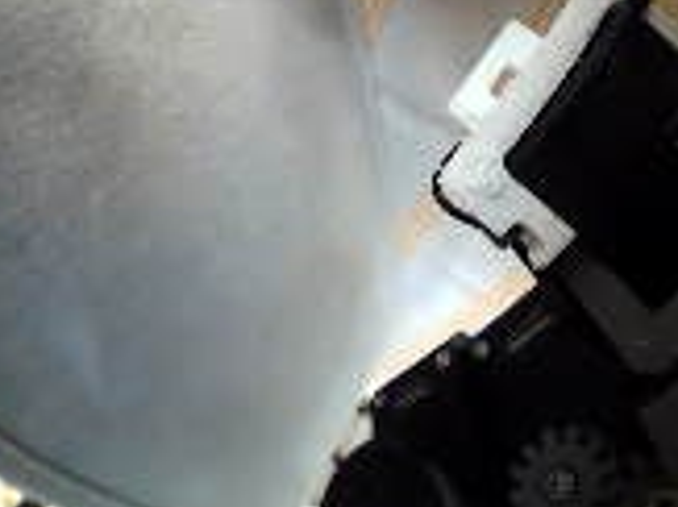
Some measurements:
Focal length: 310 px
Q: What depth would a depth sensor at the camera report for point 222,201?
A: 0.067 m or so.
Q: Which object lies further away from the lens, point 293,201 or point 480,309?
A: That would be point 480,309.
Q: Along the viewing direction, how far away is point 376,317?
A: Looks like 0.173 m.
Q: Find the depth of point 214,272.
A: I'd say 0.070 m.
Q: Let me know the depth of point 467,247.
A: Estimated at 0.156 m.
